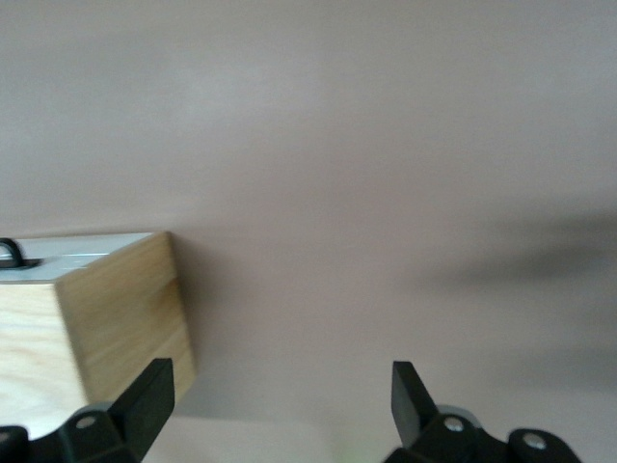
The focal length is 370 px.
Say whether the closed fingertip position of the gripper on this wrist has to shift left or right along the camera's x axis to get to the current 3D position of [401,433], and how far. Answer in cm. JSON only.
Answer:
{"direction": "right", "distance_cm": 4.4}

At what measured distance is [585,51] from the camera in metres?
0.401

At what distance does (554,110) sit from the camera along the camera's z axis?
421mm

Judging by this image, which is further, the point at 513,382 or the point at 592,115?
the point at 513,382

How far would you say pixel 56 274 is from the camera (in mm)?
393

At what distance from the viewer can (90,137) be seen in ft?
1.793

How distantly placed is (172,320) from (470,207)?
0.458 meters

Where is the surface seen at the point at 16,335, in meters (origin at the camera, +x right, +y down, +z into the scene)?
(-0.315, 0.109, 0.396)

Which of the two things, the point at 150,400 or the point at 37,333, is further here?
the point at 37,333

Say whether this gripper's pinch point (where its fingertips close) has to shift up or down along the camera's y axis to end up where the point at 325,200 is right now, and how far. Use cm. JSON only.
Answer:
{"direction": "up", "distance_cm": 10.4}

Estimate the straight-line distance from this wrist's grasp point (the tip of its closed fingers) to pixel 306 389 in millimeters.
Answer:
466

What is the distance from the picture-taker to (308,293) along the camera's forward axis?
21.37 inches

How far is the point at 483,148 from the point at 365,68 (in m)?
0.171

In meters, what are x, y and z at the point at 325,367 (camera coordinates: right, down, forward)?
(0.022, 0.205, 0.571)

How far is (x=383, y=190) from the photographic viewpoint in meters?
0.482

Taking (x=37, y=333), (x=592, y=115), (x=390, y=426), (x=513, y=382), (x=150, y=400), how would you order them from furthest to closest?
(x=390, y=426)
(x=513, y=382)
(x=592, y=115)
(x=37, y=333)
(x=150, y=400)

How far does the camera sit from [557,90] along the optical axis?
16.35 inches

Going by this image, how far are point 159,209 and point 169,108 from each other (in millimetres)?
147

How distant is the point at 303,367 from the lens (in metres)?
0.579

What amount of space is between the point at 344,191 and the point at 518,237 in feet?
0.740

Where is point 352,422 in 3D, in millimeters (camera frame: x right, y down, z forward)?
(66, 302, 590)

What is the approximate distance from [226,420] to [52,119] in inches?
21.89

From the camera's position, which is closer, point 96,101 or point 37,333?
point 37,333

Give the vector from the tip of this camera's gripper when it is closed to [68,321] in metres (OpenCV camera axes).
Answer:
(-0.242, 0.033, 0.222)

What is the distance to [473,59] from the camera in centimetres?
42.3

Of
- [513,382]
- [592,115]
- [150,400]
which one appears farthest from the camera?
[513,382]

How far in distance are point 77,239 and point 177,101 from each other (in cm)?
26.6
